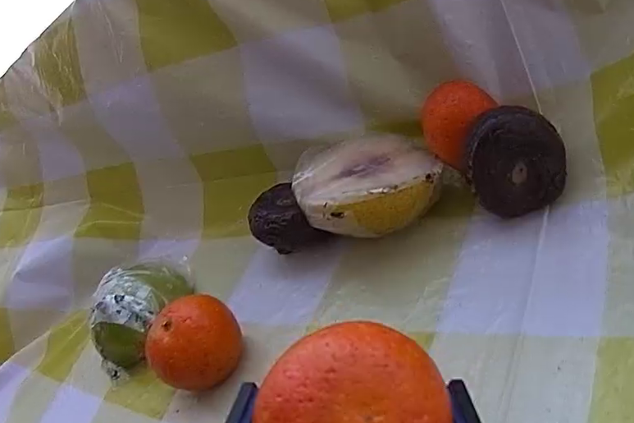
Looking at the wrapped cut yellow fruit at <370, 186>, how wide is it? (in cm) It's about 6 cm across.
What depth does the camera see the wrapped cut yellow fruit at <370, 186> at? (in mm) 195 mm or so.
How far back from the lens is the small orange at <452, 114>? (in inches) 7 in or so.
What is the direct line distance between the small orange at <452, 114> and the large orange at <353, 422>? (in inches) I'd say 5 in.
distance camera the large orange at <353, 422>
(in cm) About 9 cm.
